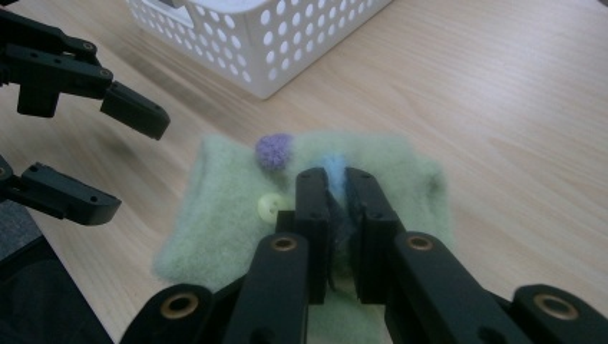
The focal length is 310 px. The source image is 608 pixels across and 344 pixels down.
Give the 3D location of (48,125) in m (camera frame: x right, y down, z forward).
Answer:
(-0.212, -0.040, 0.257)

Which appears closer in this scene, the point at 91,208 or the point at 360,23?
the point at 91,208

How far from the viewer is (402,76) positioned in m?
0.267

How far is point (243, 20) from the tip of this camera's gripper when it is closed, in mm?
139

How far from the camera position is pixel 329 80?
10.60 inches

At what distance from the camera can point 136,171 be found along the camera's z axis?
228 mm

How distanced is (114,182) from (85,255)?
0.054m

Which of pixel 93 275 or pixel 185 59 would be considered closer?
pixel 93 275

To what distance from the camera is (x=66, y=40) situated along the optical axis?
19.4cm

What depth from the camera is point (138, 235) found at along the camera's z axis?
20.0 centimetres

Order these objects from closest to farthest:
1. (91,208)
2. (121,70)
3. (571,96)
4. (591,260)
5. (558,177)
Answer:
(91,208) < (591,260) < (558,177) < (571,96) < (121,70)

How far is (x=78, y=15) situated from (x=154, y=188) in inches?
10.82

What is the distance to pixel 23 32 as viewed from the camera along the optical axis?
182 millimetres

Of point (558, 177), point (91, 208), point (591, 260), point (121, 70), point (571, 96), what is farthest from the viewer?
point (121, 70)

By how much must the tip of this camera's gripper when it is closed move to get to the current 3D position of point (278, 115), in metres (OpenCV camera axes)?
(-0.028, -0.054, 0.138)

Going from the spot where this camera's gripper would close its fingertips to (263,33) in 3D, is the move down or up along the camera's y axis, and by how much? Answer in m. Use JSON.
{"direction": "up", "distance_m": 0.103}

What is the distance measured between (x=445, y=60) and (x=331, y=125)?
0.415ft

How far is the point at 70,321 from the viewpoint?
258 mm

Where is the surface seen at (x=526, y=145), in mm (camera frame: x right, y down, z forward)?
(161, -20, 221)

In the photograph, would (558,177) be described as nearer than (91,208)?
No

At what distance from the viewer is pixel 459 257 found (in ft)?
0.592

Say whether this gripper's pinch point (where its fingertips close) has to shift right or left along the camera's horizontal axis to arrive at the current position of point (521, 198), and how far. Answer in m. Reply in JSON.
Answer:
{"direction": "right", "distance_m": 0.132}

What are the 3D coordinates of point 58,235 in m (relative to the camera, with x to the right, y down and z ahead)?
(-0.161, 0.041, 0.203)

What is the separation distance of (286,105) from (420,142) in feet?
0.358

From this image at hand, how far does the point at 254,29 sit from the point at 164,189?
4.93 inches

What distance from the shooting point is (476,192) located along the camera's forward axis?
20.3 cm

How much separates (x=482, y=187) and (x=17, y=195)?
0.845ft
